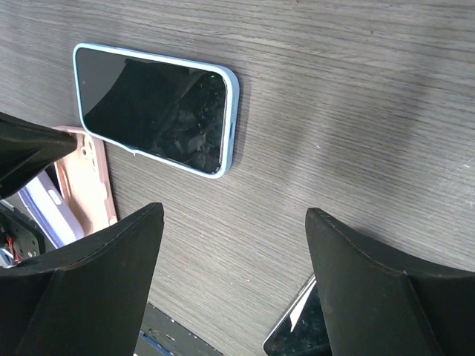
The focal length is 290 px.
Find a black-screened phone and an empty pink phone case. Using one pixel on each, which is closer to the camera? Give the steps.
Black-screened phone: at (153, 107), depth: about 21.1 cm
Empty pink phone case: at (82, 182), depth: about 30.5 cm
Compare the depths: 21.1 < 30.5
Closer to the camera: black-screened phone
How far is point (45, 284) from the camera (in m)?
0.061
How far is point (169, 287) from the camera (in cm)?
29.3
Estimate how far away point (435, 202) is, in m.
0.152
